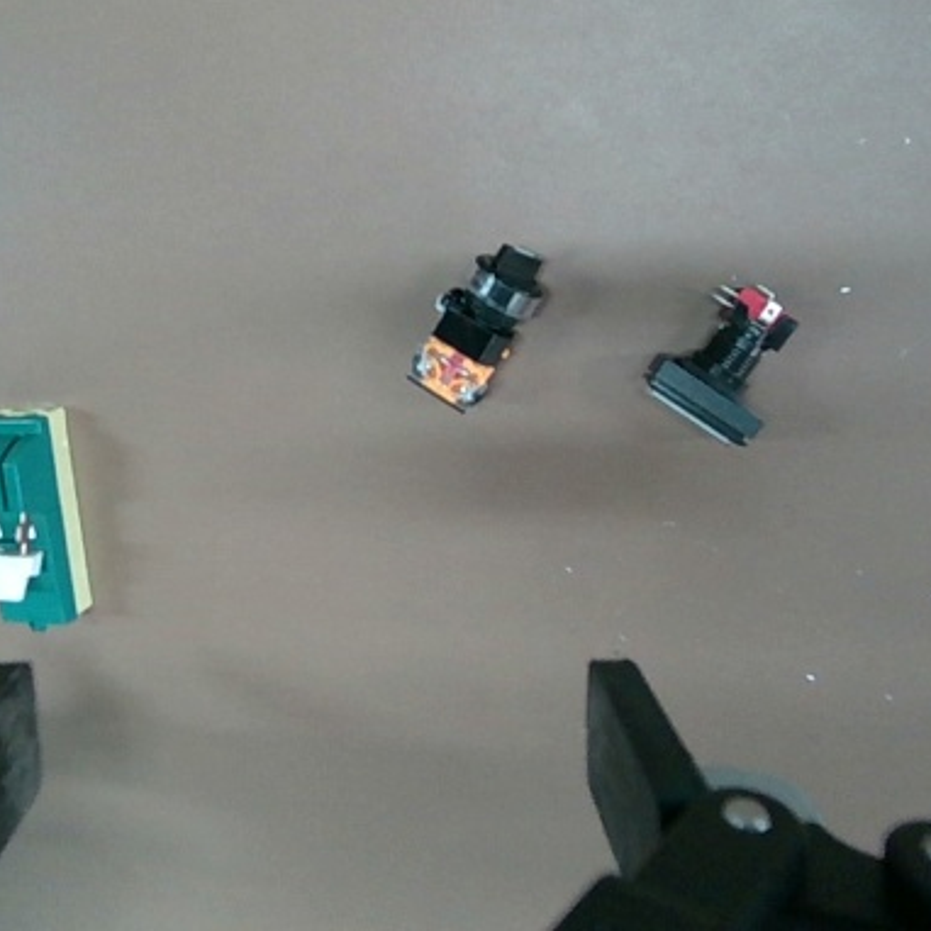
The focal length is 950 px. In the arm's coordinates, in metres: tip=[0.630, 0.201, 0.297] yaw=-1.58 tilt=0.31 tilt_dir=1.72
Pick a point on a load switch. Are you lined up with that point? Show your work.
Load switch: at (20, 508)
Spot straight below the gripper: (540, 374)
Error right in the picture ≈ -0.262 m
Error up in the picture ≈ -0.074 m
Picture right, in the arm's axes = (cos(yaw), sin(yaw)) = (cos(-1.58), sin(-1.58)) = (-0.009, -1.000)
Picture up, in the arm's axes = (-sin(yaw), cos(yaw)) = (1.000, -0.009)
Move = error right * picture right + error up * picture up = -0.262 * (-0.009, -1.000) + (-0.074) * (1.000, -0.009) = (-0.072, 0.263) m
Goal = tip + move = (0.630, 0.201) + (-0.072, 0.263) = (0.558, 0.464) m
Distance to move = sqrt((-0.072)^2 + 0.263^2) = 0.273 m
Lined up (within 0.02 m)? 0.273 >= 0.02, so no
